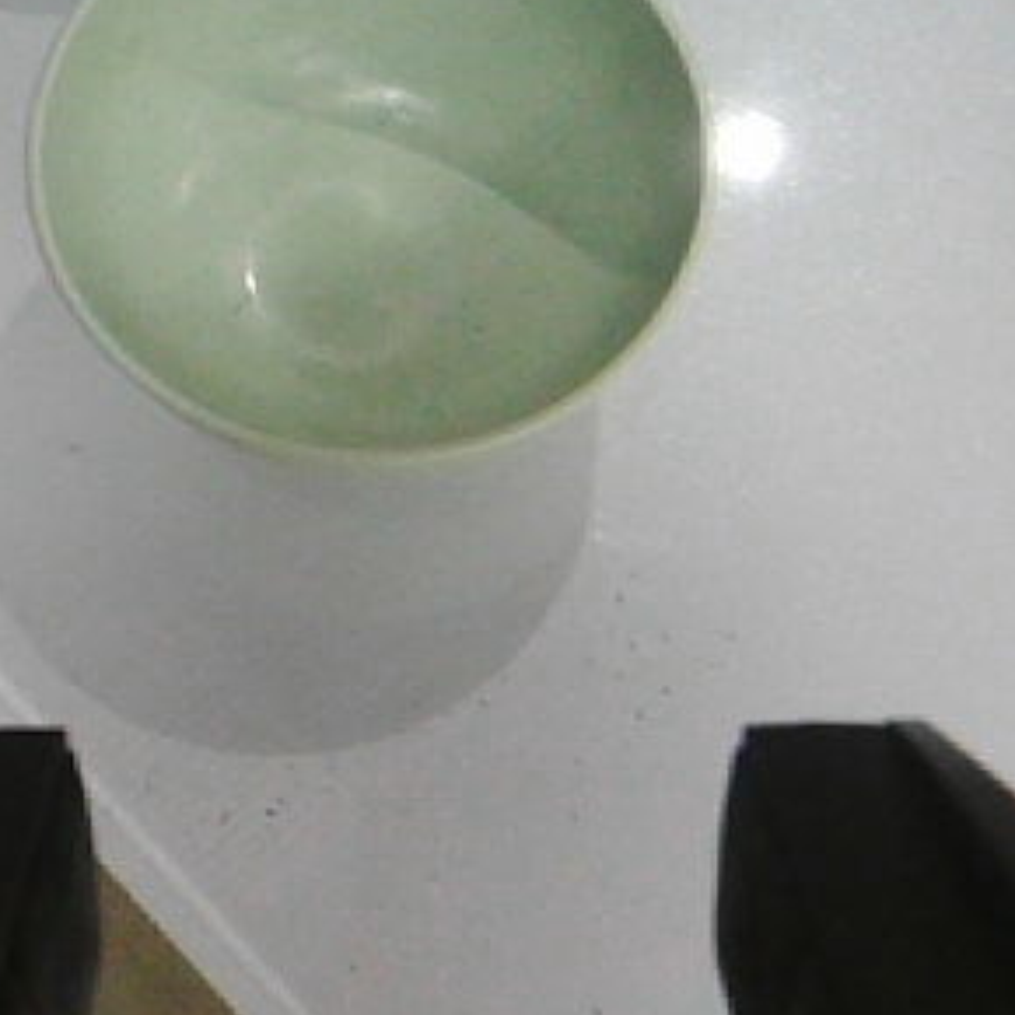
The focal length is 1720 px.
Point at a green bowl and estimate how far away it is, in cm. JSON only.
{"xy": [365, 155], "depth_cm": 38.1}
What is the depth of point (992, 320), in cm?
38.8
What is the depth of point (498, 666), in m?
0.356
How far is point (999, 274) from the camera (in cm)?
39.2
